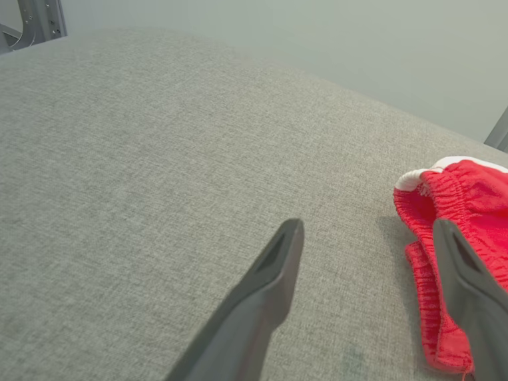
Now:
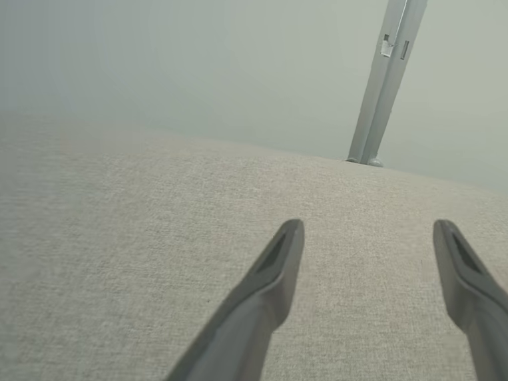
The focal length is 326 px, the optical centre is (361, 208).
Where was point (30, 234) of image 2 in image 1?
[243, 165]
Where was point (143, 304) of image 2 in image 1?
[354, 267]
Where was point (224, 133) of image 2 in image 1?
[363, 96]
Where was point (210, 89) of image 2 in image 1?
[363, 48]
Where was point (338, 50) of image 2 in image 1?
out of view
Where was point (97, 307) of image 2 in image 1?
[313, 258]
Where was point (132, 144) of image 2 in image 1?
[315, 91]
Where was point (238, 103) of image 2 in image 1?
[386, 68]
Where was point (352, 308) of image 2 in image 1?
out of view
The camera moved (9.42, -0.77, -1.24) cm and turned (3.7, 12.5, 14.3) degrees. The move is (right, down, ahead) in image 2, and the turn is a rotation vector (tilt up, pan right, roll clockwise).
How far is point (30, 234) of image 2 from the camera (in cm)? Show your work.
In image 1: (243, 165)
Lens distortion: too large to triangulate
Estimated depth ≈ 20.1 cm
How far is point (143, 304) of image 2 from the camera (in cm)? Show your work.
In image 1: (354, 267)
Lens distortion: too large to triangulate
Estimated depth ≈ 18.3 cm
